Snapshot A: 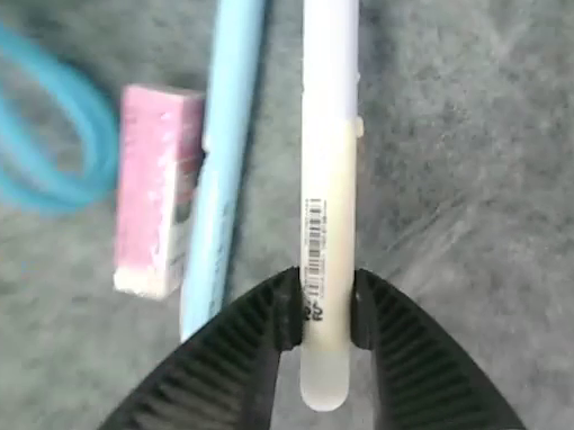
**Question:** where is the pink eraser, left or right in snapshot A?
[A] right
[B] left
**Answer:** B

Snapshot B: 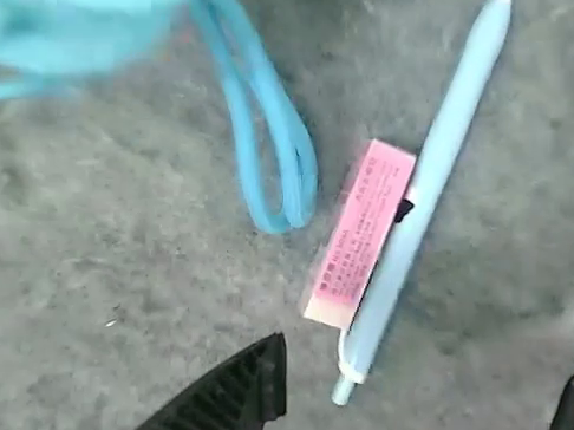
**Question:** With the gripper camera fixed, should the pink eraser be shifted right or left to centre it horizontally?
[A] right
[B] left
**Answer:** B

